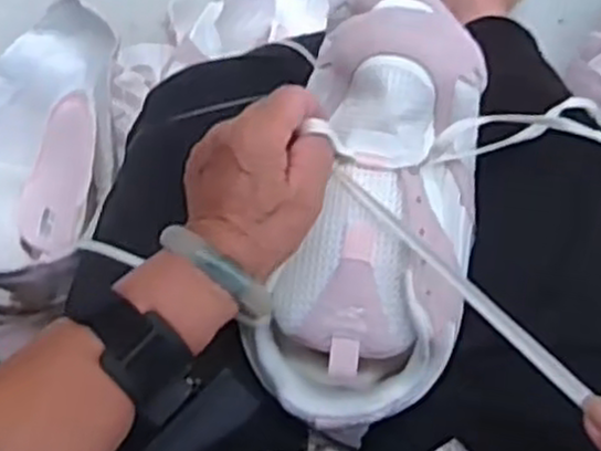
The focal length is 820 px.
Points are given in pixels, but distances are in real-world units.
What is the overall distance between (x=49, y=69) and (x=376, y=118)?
1.001 feet

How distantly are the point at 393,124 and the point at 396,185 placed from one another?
35mm

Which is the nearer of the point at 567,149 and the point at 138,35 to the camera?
the point at 567,149

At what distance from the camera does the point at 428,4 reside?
51.4 centimetres

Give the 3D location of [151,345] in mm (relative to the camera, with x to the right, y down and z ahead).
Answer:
(-68, 55, 374)

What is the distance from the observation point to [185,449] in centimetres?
40.0

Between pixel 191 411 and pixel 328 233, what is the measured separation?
123 millimetres

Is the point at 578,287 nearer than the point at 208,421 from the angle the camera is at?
No

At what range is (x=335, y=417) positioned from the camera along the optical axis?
18.04 inches

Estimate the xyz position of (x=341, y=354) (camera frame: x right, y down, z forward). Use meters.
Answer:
(0.023, 0.070, 0.446)

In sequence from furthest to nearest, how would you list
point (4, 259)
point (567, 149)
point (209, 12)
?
point (209, 12)
point (4, 259)
point (567, 149)

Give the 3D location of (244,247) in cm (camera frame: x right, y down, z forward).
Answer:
(-2.7, 1.0, 39.4)

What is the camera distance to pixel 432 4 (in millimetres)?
514

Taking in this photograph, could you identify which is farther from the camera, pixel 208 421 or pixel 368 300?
pixel 368 300

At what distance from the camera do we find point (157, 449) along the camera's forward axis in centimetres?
39.1

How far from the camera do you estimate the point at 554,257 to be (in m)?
0.488

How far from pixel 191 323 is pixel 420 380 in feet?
0.491

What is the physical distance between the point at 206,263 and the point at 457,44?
208 mm

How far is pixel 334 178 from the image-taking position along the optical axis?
1.503 ft

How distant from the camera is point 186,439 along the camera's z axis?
399 mm

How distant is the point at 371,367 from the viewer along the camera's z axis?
493 millimetres

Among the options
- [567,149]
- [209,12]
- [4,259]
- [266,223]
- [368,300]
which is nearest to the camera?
[266,223]

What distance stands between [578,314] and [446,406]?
0.125 m
